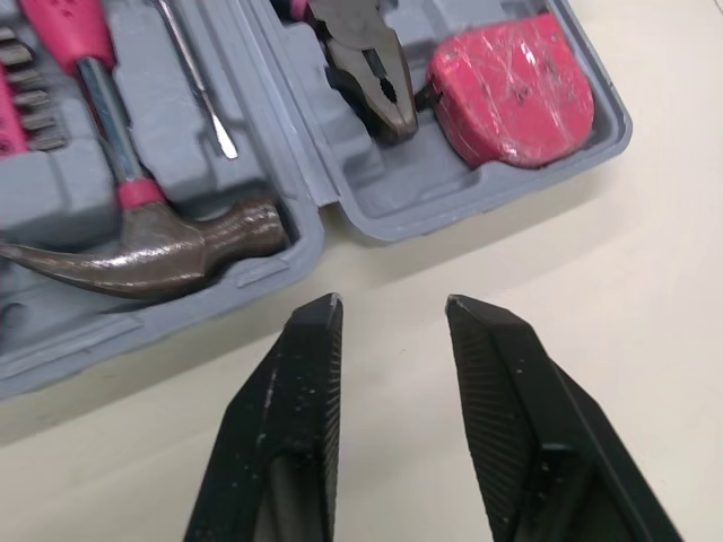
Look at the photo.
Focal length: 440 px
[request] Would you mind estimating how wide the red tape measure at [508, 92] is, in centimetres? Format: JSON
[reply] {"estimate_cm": 6.0}
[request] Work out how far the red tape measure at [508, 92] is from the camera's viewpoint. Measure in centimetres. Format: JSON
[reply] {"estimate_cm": 15.8}
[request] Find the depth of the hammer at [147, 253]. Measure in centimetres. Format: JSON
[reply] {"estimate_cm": 12.3}
